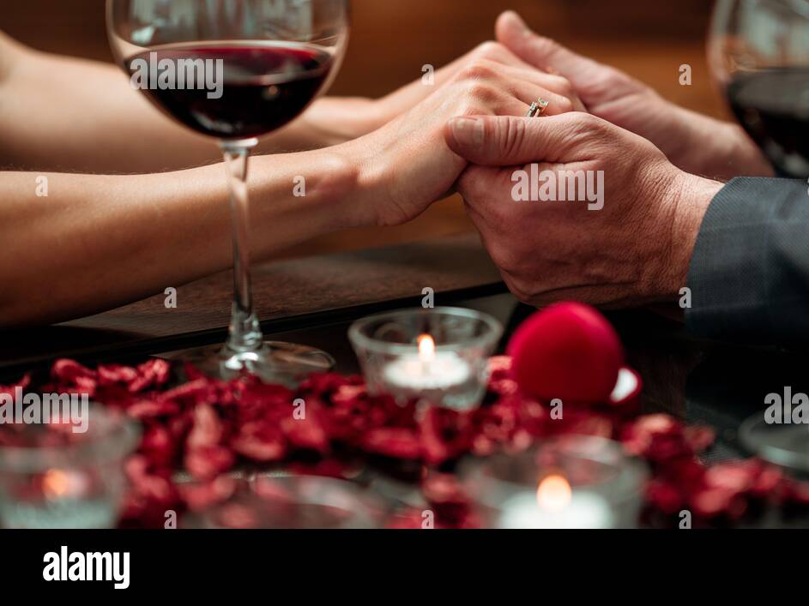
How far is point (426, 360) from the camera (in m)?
0.760
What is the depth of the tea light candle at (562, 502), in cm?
58.8
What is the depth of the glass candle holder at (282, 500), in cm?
57.6
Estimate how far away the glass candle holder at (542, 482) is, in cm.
59.4
